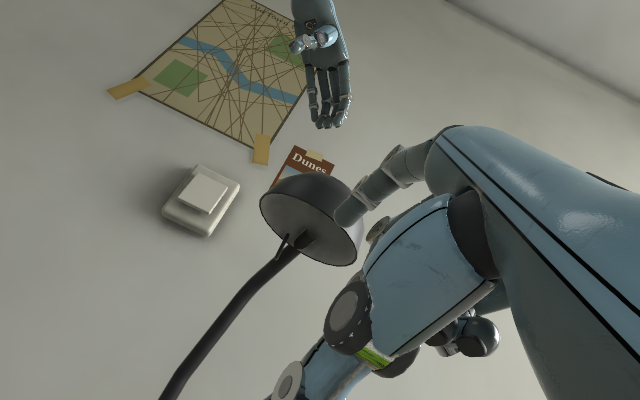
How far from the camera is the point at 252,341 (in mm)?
569

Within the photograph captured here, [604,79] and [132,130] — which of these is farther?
[604,79]

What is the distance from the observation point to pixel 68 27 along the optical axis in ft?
2.553

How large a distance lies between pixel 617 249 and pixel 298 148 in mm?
742

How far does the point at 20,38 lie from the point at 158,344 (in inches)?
24.67

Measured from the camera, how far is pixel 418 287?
105 millimetres

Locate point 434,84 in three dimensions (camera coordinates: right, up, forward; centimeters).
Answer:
(30.5, 30.8, 105.6)

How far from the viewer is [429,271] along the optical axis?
4.07 inches

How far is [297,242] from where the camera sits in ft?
1.251

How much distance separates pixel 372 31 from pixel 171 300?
2.920 feet

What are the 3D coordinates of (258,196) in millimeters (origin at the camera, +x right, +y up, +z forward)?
(-109, 6, 702)

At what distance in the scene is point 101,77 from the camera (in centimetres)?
73.8

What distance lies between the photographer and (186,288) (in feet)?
1.904

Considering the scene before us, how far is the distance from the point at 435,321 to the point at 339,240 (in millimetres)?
268

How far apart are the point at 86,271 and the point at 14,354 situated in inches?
4.80

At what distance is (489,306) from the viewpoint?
172 millimetres

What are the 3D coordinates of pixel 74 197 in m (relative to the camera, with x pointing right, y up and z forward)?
(-0.373, 0.004, 0.602)

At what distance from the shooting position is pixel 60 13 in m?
0.791

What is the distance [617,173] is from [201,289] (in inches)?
44.75

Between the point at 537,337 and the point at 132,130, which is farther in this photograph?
the point at 132,130

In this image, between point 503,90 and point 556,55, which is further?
point 556,55

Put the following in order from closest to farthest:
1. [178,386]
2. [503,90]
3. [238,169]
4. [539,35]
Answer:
[178,386]
[238,169]
[503,90]
[539,35]

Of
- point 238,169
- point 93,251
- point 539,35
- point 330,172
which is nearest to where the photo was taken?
point 93,251
